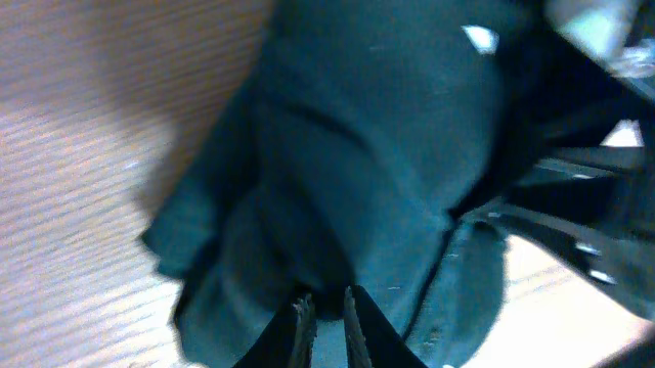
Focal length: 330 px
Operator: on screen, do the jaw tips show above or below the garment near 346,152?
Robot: Below.
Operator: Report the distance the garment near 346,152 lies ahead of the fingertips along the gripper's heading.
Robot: 4.6 cm.
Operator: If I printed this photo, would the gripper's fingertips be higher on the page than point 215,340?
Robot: Yes.
